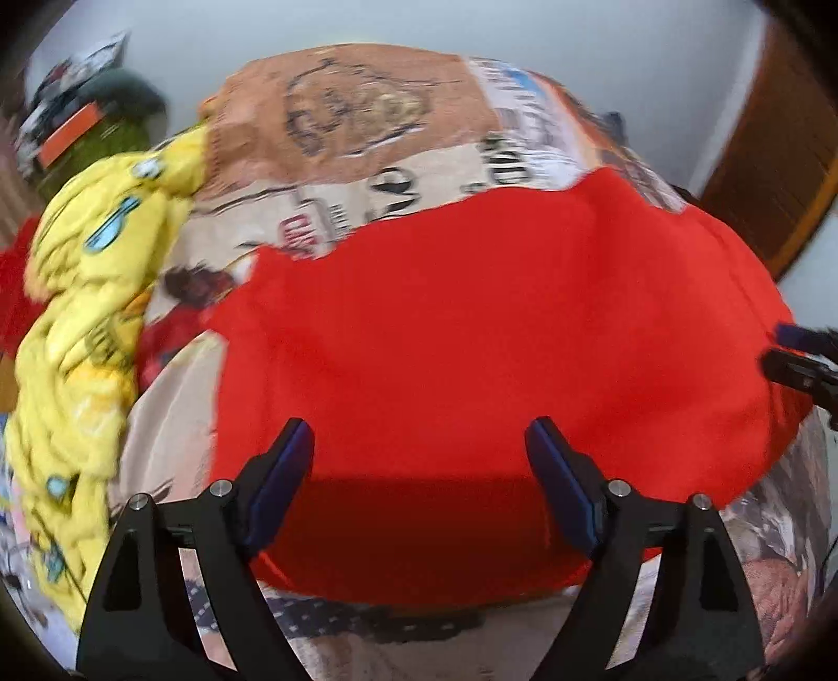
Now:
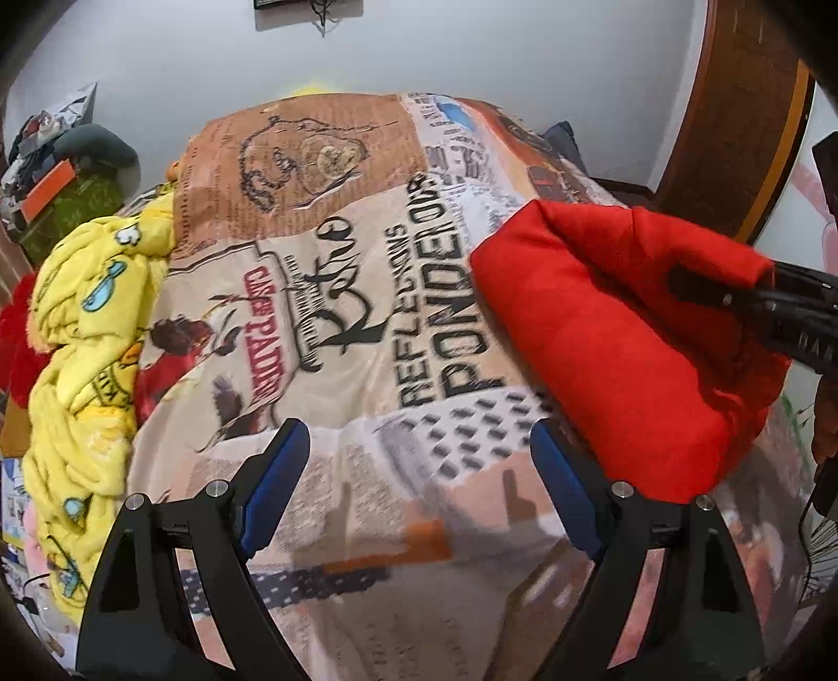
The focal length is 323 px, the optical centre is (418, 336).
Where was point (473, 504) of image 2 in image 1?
hidden
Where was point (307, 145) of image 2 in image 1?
[363, 90]
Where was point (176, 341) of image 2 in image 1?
[192, 293]
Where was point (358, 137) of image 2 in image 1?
[419, 90]
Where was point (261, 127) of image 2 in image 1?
[311, 67]
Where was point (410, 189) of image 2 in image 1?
[483, 148]
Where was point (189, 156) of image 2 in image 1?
[227, 92]
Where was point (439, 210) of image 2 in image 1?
[523, 174]
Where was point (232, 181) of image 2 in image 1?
[274, 119]
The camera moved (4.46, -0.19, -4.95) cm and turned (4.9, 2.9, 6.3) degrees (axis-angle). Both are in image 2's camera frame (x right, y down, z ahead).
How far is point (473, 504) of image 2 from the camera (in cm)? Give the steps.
Same point in image 1: hidden, so can't triangulate
Estimated depth ~ 15.1 cm
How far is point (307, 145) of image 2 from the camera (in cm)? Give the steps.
Same point in image 1: (363, 90)
Lens distortion: too large to triangulate
Estimated depth ~ 43.4 cm
